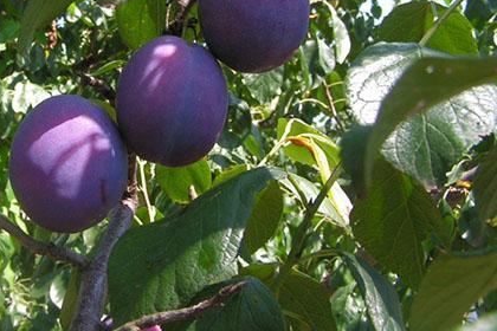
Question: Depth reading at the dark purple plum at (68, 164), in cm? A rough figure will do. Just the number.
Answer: 49

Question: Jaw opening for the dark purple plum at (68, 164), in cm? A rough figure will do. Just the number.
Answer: 4

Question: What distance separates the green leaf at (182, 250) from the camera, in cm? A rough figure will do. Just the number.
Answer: 48

